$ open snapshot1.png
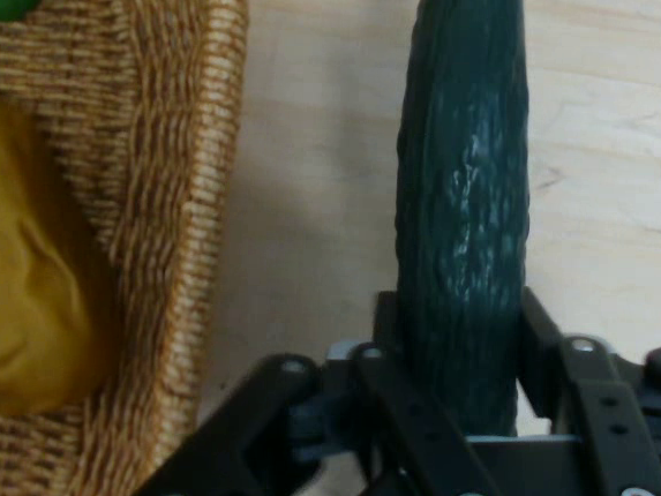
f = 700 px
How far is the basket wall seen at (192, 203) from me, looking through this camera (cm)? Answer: 16.4
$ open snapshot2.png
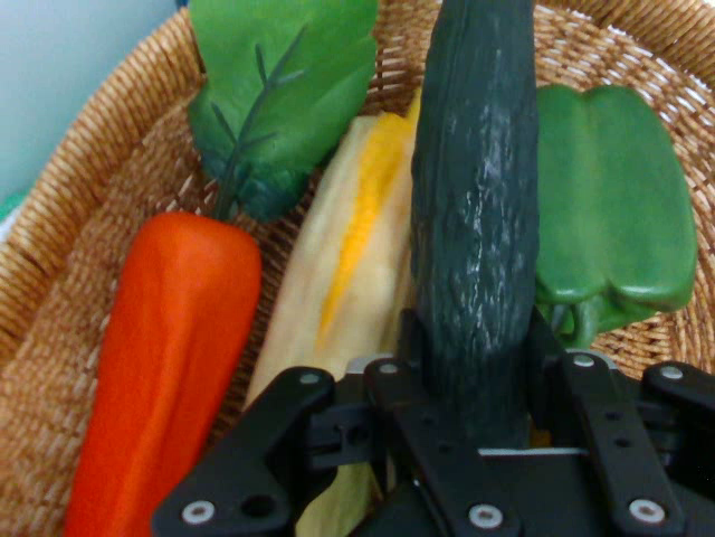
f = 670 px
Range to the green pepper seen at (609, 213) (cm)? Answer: 21.1
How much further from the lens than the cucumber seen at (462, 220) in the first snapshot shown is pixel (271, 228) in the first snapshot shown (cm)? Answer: 7.6
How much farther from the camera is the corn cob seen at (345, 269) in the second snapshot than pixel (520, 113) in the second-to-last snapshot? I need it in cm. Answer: 3.5
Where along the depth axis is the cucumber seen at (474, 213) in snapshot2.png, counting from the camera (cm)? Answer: 16.7
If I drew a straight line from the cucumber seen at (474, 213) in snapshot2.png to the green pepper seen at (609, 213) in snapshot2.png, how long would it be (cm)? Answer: 6.6
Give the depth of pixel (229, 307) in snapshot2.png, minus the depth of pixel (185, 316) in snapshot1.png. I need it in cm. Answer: 5.2
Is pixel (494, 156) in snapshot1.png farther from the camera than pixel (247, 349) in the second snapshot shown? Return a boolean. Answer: false
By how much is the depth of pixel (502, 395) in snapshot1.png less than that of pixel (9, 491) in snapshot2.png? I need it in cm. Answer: 4.4
